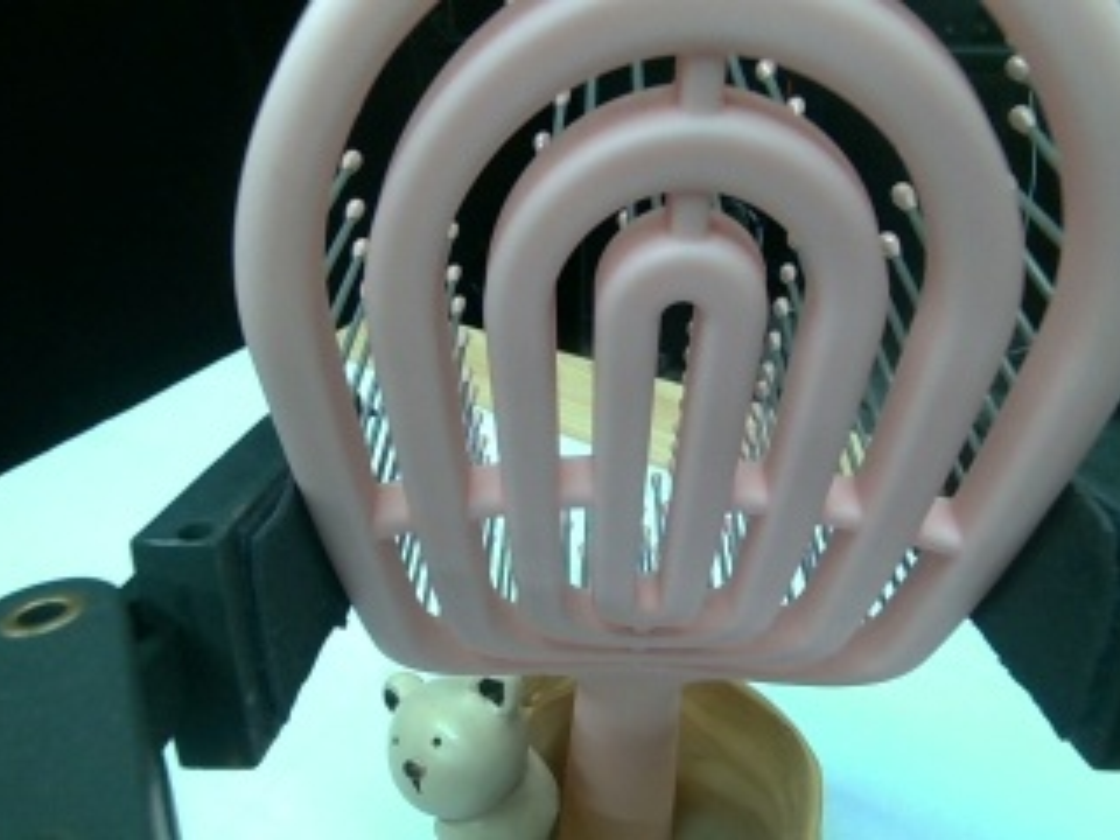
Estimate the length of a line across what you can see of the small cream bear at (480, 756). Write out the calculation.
Real size ≈ 2.7 cm
Opposite edges: (390, 756), (537, 756)
Apparent size = 537 - 390 = 147 px
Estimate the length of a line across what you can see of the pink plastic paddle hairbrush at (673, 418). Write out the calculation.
Real size ≈ 7.7 cm
Opposite edges: (274, 418), (1104, 418)
Apparent size = 1104 - 274 = 830 px
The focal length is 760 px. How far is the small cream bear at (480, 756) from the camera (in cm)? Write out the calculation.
Depth = focal length · real size / apparent size = 760 · 2.7 / 147 = 14.0 cm
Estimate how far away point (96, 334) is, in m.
1.010
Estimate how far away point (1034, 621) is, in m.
0.080
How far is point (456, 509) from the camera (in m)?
0.079
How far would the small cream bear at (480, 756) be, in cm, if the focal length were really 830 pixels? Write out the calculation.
Depth = focal length · real size / apparent size = 830 · 2.7 / 147 = 15.2 cm
